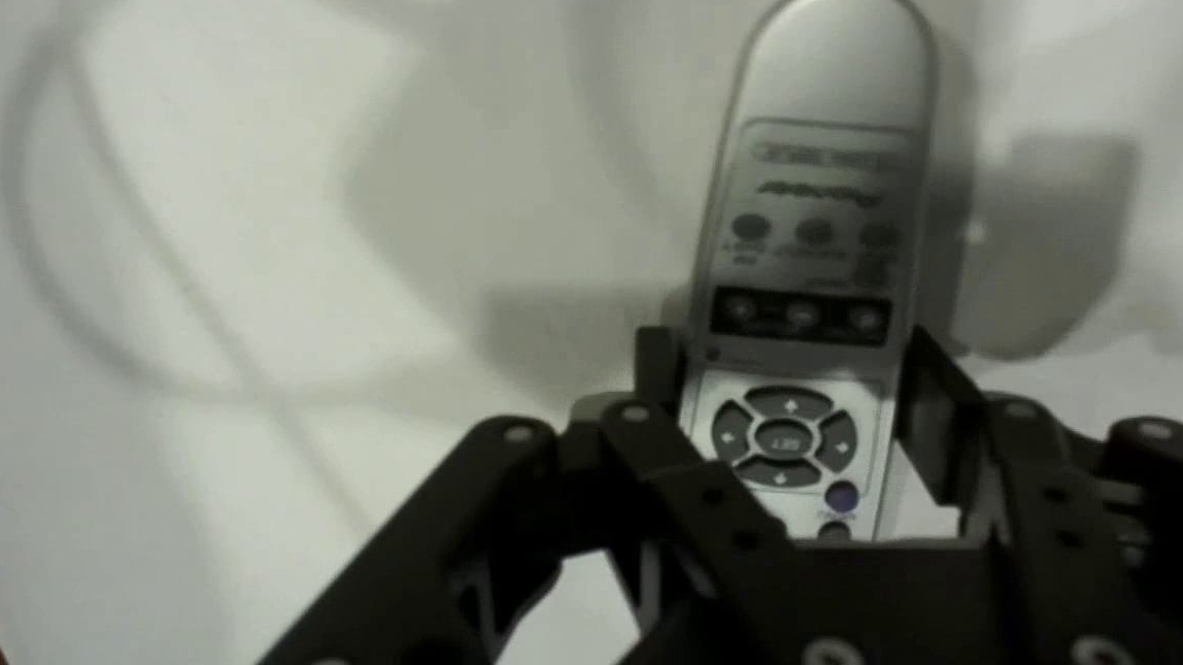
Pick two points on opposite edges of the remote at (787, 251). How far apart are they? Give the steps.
Physical span ≈ 4.1 cm
Edges: (701, 237), (915, 273)
Apparent span = sqrt((915 - 701)^2 + (273 - 237)^2) = 217 px
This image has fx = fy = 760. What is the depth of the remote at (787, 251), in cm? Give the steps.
Distance = focal length * physical span / apparent span = 760 * 4.1 / 217 = 14.4 cm
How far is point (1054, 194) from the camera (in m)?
0.15
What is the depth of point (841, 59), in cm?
13.3
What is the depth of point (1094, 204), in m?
0.16
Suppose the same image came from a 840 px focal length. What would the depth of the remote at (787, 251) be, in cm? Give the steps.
Distance = focal length * physical span / apparent span = 840 * 4.1 / 217 = 15.9 cm
